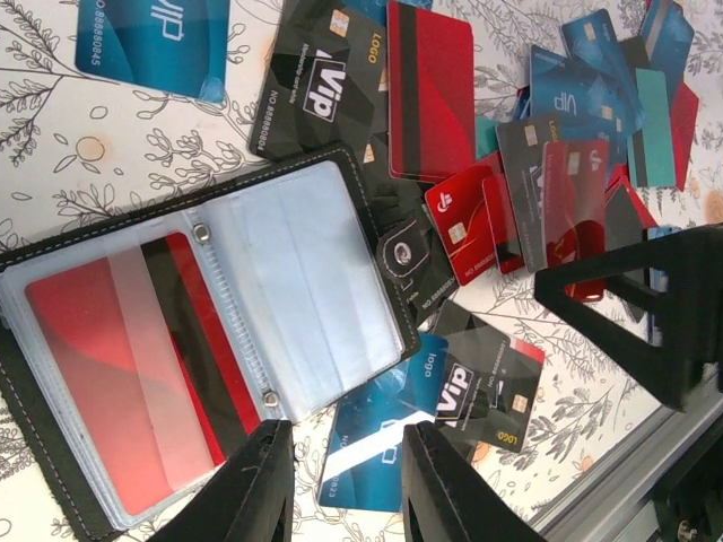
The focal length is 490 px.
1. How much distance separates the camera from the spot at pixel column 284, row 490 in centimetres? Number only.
9.1
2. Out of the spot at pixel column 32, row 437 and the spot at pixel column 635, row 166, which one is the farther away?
spot at pixel column 635, row 166
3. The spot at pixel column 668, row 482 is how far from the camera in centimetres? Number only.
35.3
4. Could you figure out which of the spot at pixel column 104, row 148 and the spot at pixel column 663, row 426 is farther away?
spot at pixel column 663, row 426
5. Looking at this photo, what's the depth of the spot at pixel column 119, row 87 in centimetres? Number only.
17.5
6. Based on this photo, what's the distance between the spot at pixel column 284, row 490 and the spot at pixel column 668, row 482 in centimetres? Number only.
36.6
